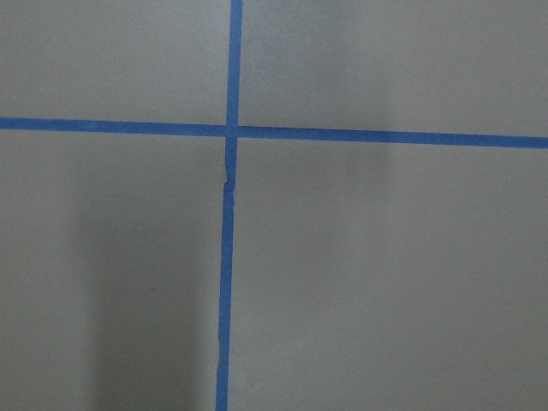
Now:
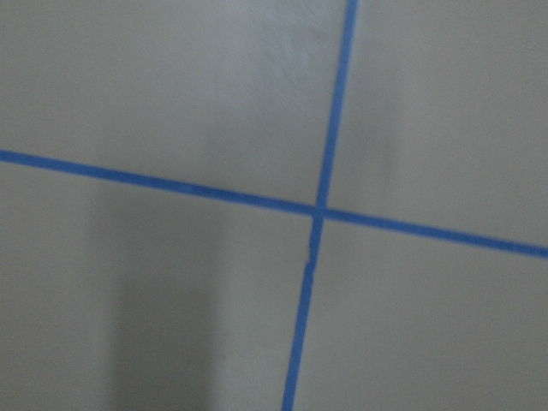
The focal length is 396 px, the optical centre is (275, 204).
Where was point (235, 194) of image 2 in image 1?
[142, 126]
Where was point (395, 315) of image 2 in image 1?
[325, 226]
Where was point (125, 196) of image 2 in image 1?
[29, 143]
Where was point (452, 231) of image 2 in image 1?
[373, 133]
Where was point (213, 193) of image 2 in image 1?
[119, 128]
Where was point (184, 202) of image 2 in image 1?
[91, 141]
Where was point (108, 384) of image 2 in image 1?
[42, 335]
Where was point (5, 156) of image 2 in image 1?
out of view
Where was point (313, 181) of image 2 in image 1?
[222, 101]
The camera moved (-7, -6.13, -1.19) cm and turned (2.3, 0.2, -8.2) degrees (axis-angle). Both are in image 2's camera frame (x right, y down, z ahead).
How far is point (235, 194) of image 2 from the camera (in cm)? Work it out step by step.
Same point in image 1: (142, 126)
Lens distortion: small
Corrected for the turn = (142, 126) rotated by (-2.3, -0.2, 8.2) degrees = (153, 124)
Shift in x = 153 - 235 = -82 px
Pixels from centre = 153 - 275 = -122 px
Depth = (focal length * move right - pixels from centre * move ahead) / shift = (396 * (-7) - (-122) * (-1.19)) / (-82) = (-2772 - 145.18) / (-82) = -2917.18 / (-82) = 35.6 cm
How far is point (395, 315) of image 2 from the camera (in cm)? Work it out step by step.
Same point in image 1: (325, 226)
Lens distortion: small
Corrected for the turn = (325, 226) rotated by (-2.3, -0.2, 8.2) degrees = (319, 249)
Shift in x = 319 - 395 = -76 px
Pixels from centre = 319 - 275 = 44 px
Depth = (focal length * move right - pixels from centre * move ahead) / shift = (396 * (-7) - 44 * (-1.19)) / (-76) = (-2772 - (-52.36)) / (-76) = -2719.64 / (-76) = 35.8 cm
